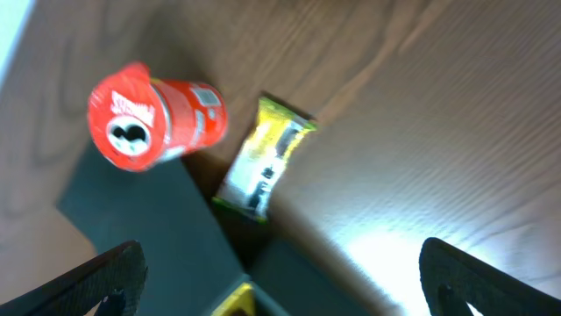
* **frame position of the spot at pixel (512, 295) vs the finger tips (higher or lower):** lower
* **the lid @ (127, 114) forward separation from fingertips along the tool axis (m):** 0.130
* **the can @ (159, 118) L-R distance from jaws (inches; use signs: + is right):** -3.3
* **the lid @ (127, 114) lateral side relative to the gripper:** left
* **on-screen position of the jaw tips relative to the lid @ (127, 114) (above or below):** below
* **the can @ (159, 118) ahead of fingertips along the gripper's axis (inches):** 4.8
